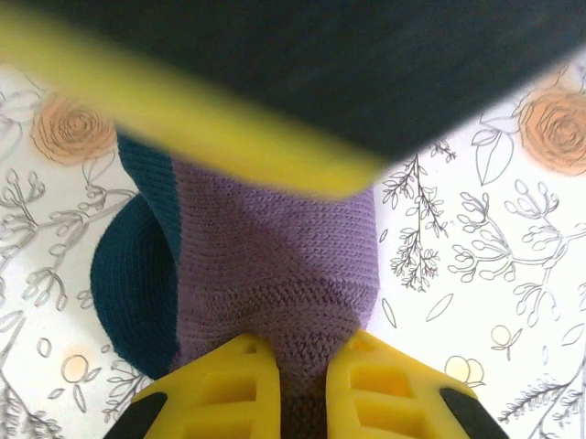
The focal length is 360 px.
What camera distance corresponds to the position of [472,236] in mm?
136

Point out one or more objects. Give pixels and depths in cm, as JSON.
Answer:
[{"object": "purple sock", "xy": [276, 265], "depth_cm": 8.0}]

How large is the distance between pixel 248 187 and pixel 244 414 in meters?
0.05

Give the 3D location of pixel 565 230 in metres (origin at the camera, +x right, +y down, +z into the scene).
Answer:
(0.104, 0.004, 0.136)

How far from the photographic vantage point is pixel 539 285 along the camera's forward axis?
5.15 inches

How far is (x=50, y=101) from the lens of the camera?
0.493 ft

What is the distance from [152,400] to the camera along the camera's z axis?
6.2 centimetres

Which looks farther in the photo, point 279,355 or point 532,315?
point 532,315

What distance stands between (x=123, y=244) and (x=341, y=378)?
0.08 m

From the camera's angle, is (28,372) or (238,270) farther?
(28,372)

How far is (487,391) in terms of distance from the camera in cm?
12.1

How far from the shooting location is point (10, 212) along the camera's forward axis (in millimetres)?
138

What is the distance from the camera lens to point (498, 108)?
0.491 ft

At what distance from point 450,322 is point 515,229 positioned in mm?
45

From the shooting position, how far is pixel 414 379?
67 millimetres

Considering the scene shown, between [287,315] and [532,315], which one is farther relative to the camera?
[532,315]

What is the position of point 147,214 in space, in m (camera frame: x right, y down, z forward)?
(-0.047, -0.002, 0.114)
